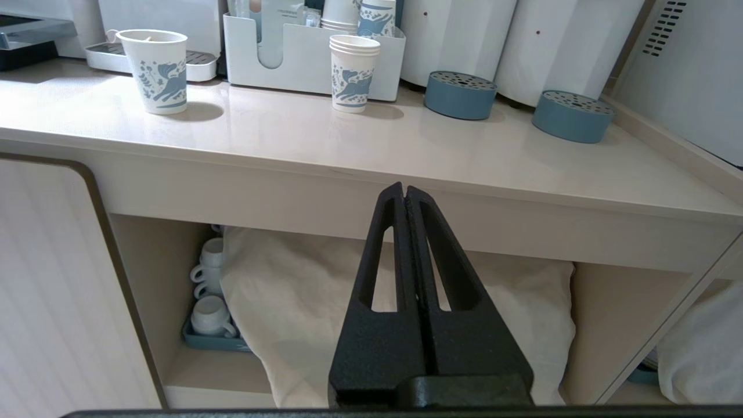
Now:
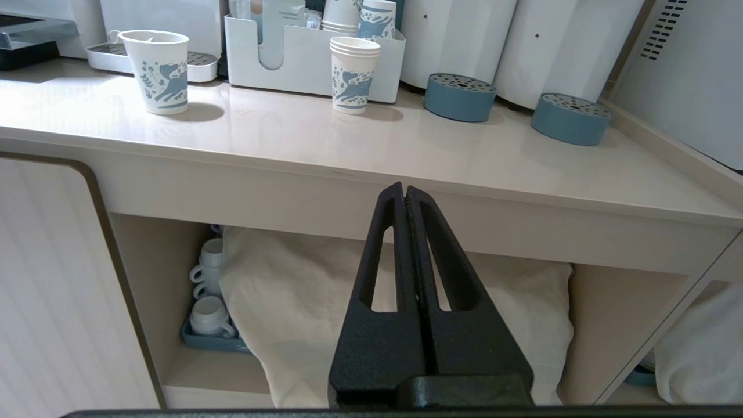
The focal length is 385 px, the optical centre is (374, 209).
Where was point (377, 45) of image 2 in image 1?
[377, 43]
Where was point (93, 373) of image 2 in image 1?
[95, 373]
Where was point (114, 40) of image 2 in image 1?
[112, 40]
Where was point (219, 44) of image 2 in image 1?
[218, 43]
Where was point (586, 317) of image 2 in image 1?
[588, 315]
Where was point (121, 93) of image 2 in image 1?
[119, 93]
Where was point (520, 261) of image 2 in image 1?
[522, 259]
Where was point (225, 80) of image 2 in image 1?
[224, 79]
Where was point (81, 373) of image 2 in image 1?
[82, 374]
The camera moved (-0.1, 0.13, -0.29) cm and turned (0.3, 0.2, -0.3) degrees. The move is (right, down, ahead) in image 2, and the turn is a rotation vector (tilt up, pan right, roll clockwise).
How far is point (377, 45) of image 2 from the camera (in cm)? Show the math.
In image 1: (377, 43)
Lens distortion: small
With the camera's turn undone = (377, 43) rotated by (-0.3, -0.2, 0.3) degrees = (377, 45)
Parallax in x = 377 − 377 = 0 px, too small to triangulate
Depth by eye ≈ 57.2 cm
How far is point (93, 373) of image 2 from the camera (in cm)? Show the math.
In image 1: (95, 373)
Lens distortion: small
With the camera's turn undone = (95, 373) rotated by (-0.3, -0.2, 0.3) degrees = (91, 374)
Parallax in x = 91 − 93 = -2 px, too small to triangulate
Depth by eye ≈ 63.1 cm
